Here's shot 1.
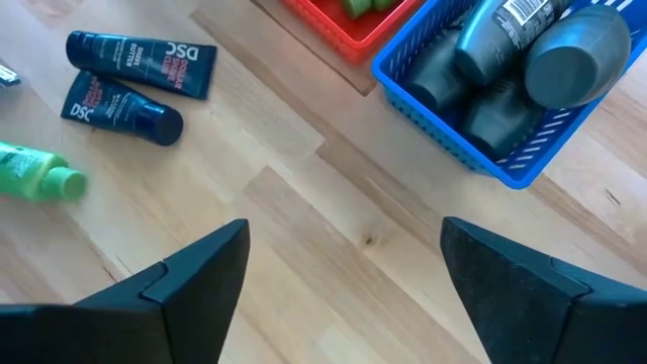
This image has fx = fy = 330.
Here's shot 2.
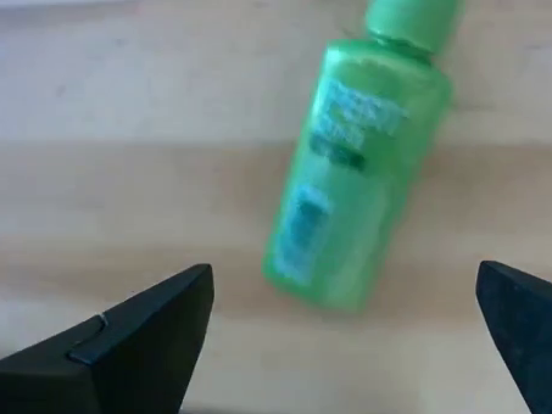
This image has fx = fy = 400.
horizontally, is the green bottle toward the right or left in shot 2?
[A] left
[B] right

B

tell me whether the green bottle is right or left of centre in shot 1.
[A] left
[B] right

A

